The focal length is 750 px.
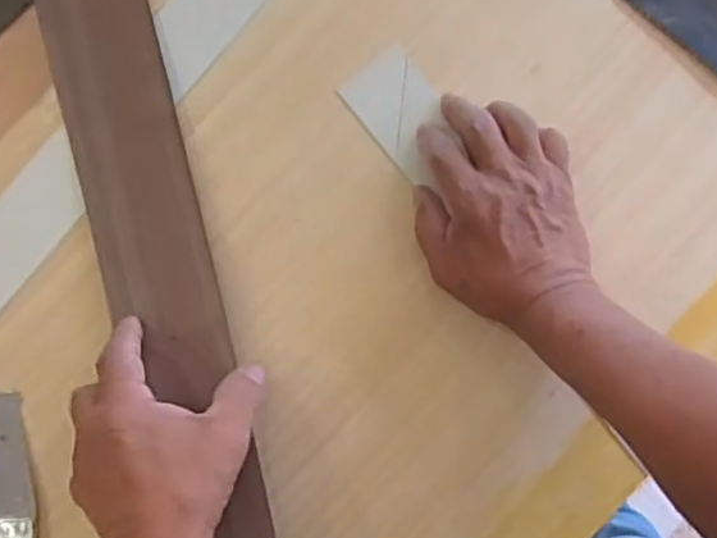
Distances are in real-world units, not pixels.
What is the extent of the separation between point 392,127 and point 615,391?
0.24m

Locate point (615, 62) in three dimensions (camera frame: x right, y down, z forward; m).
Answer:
(0.180, -0.143, 0.526)

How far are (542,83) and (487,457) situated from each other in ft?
0.86

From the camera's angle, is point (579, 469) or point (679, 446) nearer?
point (679, 446)

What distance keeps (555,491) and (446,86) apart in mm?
288

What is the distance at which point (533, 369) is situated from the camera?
498 millimetres

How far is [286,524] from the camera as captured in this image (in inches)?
19.67

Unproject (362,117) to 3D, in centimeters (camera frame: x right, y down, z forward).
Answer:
(0.6, -10.1, 53.4)

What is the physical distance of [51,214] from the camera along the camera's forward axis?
0.54 m

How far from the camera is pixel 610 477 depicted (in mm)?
476

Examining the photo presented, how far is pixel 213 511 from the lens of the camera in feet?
1.38

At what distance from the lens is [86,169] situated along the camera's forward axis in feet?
1.78

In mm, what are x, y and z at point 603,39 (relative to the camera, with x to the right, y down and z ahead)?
(172, -159, 528)

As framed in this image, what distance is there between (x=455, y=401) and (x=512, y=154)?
0.17 meters

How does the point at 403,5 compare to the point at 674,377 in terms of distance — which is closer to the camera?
the point at 674,377

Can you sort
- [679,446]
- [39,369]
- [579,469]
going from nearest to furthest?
[679,446] → [579,469] → [39,369]

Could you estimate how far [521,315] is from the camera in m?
0.46

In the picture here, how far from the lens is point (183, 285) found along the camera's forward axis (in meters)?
0.51

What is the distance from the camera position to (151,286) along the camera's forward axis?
0.52 metres

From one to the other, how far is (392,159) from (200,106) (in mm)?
131

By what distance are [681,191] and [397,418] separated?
10.14 inches

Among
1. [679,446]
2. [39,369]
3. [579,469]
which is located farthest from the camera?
[39,369]

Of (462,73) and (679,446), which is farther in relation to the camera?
(462,73)
